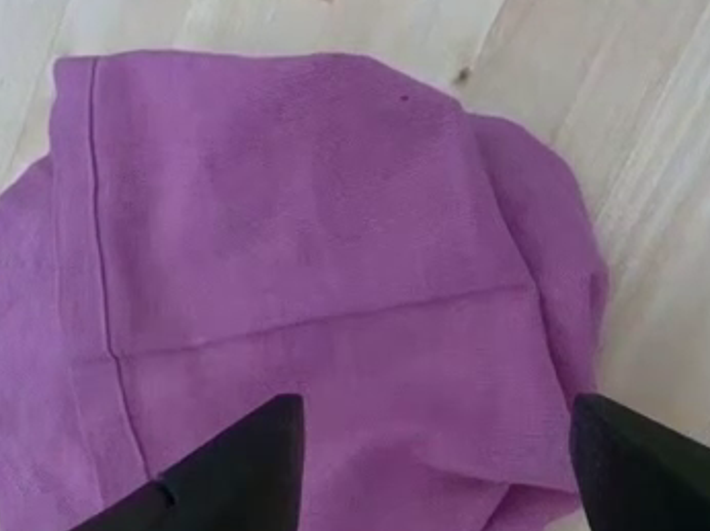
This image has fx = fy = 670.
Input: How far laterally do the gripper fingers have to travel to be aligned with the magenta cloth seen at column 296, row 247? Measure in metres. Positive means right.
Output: -0.032
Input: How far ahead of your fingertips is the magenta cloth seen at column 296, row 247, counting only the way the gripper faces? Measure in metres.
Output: 0.062
